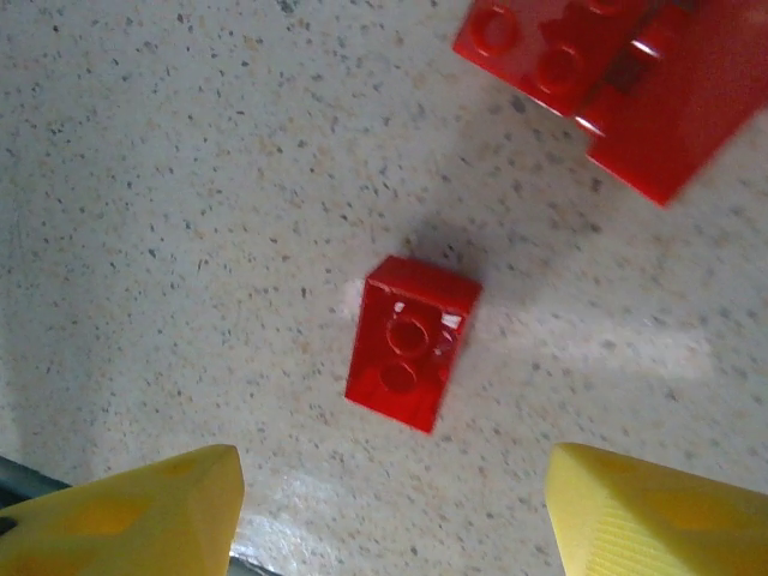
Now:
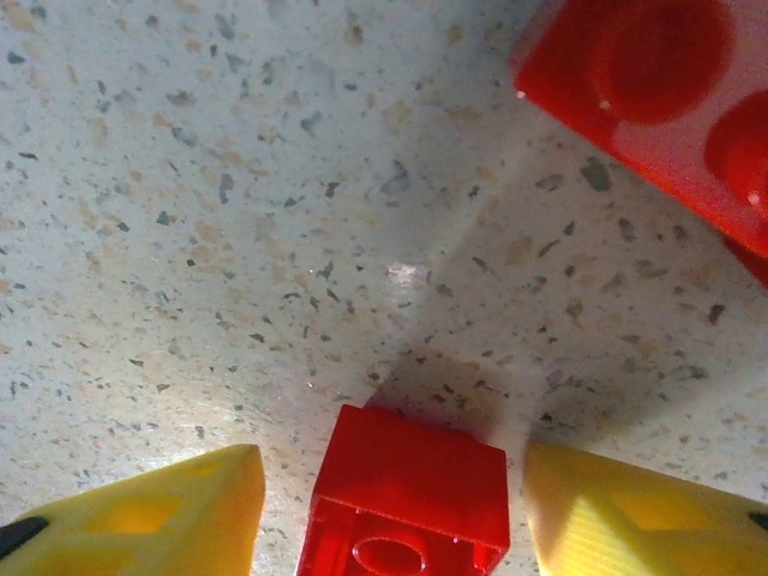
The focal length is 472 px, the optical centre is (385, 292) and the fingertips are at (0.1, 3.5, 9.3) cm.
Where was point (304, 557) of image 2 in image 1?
[358, 336]
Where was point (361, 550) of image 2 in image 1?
[391, 332]
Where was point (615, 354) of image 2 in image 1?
[544, 217]
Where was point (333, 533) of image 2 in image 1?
[375, 319]
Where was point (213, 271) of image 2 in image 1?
[323, 175]
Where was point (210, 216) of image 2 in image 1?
[325, 141]
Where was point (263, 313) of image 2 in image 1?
[348, 200]
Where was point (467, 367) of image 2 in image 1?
[461, 231]
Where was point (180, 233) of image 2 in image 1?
[308, 152]
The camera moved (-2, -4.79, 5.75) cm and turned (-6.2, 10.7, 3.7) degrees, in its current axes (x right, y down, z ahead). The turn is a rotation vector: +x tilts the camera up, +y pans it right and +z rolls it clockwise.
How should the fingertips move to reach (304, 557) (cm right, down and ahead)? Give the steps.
In image 1: (358, 336)
Lens distortion: small
Corrected for the turn = (358, 336) rotated by (6.2, -10.7, -3.7) degrees = (269, 290)
Disparity in y = 290 − 557 = -267 px
Pixels from centre = 290 − 292 = -2 px
Depth = (focal length × move down − pixels from centre × move ahead) / disparity = (472 × (-4.79) − (-2) × 5.75) / (-267) = (-2260.88 − (-11.5)) / (-267) = -2249.38 / (-267) = 8.4 cm
Right of the camera = (x − centre x) × depth / focal length = (304 − 385) × 8.4 / 472 = -1.4 cm
Down from the camera = (y − centre y) × depth / focal length = (557 − 292) × 8.4 / 472 = 4.7 cm
Offset = (right, down, depth) − fingertips = (-1.4, 4.7, 8.4) − (0.1, 3.5, 9.3) = (-1.5, 1.2, -0.9) cm
Would the fingertips close on that exact spot? yes
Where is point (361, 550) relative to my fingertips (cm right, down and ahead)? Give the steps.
In image 1: (391, 332)
Lens distortion: small
Corrected for the turn = (391, 332) rotated by (6.2, -10.7, -3.7) degrees = (303, 283)
Disparity in y = 283 − 550 = -267 px
Pixels from centre = 283 − 292 = -9 px
Depth = (focal length × move down − pixels from centre × move ahead) / disparity = (472 × (-4.79) − (-9) × 5.75) / (-267) = (-2260.88 − (-51.75)) / (-267) = -2209.13 / (-267) = 8.3 cm
Right of the camera = (x − centre x) × depth / focal length = (361 − 385) × 8.3 / 472 = -0.4 cm
Down from the camera = (y − centre y) × depth / focal length = (550 − 292) × 8.3 / 472 = 4.5 cm
Offset = (right, down, depth) − fingertips = (-0.4, 4.5, 8.3) − (0.1, 3.5, 9.3) = (-0.5, 1.0, -1.0) cm
Would the fingertips close on that exact spot? yes
